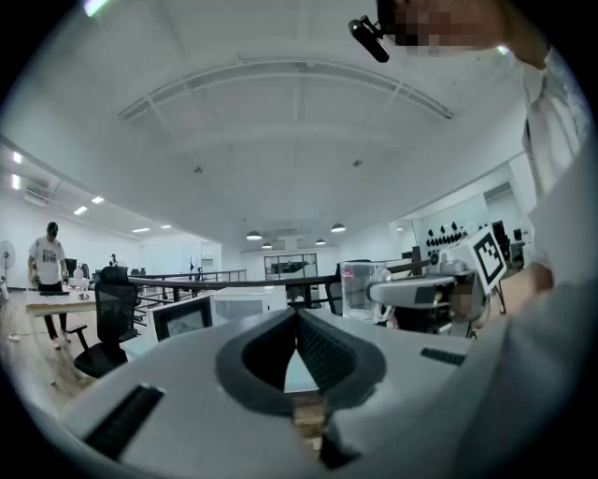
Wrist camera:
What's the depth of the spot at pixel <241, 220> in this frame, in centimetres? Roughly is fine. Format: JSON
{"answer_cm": 596}
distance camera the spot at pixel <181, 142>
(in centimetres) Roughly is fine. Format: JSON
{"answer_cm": 199}
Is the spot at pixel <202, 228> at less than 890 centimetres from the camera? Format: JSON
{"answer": true}
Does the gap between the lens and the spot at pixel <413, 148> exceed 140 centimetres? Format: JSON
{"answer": true}
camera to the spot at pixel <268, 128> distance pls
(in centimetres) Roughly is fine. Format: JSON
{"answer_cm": 224}
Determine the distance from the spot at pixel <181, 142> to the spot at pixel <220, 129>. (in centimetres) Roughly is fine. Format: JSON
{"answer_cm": 89}
